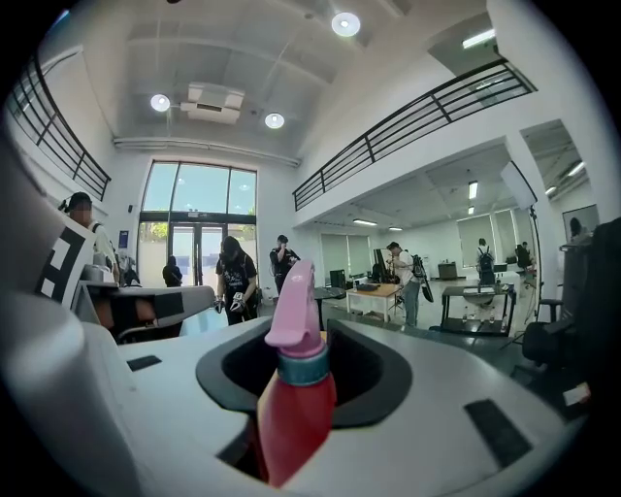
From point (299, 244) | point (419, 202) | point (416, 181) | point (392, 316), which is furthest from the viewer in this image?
point (299, 244)

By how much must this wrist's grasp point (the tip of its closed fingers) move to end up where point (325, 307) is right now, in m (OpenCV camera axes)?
(0.358, 1.231, 3.016)

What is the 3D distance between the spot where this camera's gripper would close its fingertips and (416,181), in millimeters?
2690

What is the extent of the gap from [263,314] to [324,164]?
3.429m

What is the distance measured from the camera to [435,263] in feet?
14.255

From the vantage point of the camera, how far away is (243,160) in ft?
11.028

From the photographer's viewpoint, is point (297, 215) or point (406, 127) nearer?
point (406, 127)

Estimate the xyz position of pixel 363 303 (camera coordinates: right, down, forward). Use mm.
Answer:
(1264, 1272, 3232)

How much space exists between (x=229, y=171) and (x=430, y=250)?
22.728 feet

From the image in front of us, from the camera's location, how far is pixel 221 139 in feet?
9.578

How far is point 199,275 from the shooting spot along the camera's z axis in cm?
281.7

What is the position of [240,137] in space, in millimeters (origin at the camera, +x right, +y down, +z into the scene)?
(-1876, -3027, 3178)

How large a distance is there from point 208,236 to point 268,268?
1.631 m

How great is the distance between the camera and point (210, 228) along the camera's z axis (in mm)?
3048

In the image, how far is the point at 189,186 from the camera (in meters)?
2.831

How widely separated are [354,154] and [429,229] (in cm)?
415.7

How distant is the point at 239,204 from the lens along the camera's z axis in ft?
11.335

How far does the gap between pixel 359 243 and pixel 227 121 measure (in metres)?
5.518

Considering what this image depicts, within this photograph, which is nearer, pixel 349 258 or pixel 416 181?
pixel 416 181

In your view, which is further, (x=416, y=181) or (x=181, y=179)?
(x=181, y=179)

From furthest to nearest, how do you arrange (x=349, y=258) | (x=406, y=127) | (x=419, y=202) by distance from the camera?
(x=349, y=258) > (x=419, y=202) > (x=406, y=127)

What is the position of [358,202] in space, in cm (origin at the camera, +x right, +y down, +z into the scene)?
(99.1, -95.5, 282.3)

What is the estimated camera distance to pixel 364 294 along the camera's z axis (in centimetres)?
224.3

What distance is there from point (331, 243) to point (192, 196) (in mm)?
4112

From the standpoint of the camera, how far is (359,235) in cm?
548.0

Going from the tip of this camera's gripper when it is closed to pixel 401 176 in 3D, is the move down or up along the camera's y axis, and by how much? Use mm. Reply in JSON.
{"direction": "up", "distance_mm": 980}

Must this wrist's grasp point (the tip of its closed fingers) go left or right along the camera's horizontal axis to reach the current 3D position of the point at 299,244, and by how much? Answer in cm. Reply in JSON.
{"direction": "left", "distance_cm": 28.1}
